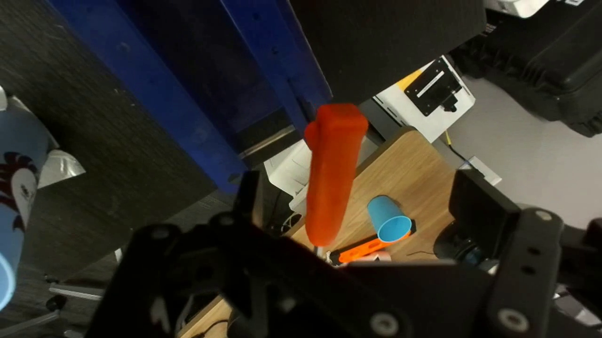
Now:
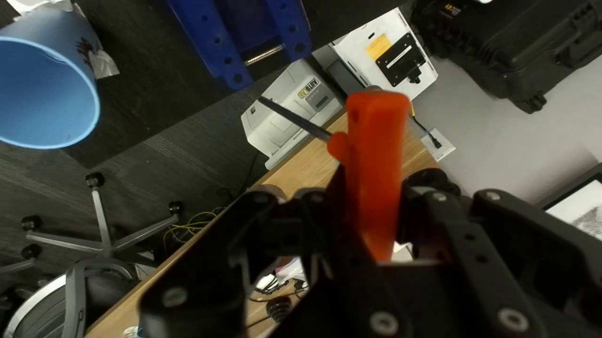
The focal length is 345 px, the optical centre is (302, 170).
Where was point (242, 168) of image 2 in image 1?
[266, 206]
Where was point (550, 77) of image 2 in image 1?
out of view
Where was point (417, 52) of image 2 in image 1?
[451, 77]
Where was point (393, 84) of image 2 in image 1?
[425, 114]
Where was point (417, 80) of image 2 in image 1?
[453, 109]
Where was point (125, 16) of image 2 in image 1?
[83, 104]
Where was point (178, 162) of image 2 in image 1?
[200, 205]
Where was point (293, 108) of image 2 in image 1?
hidden
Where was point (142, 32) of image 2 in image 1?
[109, 121]
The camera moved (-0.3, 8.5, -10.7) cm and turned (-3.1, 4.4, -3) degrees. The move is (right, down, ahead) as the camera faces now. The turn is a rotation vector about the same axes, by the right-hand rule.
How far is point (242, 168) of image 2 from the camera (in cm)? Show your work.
In image 1: (266, 206)
Lens distortion: small
Corrected for the turn = (266, 206) rotated by (3.1, -4.4, 3) degrees = (238, 185)
Parallax in y = 185 - 168 = 17 px
Pixels from centre = 185 - 170 = 15 px
Depth = (focal length * move down - pixels from centre * move ahead) / parallax = (345 * 8.5 - 15 * (-10.7)) / 17 = (2932.5 - (-160.5)) / 17 = 3093 / 17 = 181.9 cm
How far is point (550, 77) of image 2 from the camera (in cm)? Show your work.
In image 1: out of view, so can't triangulate
Depth by eye ~ 115.6 cm
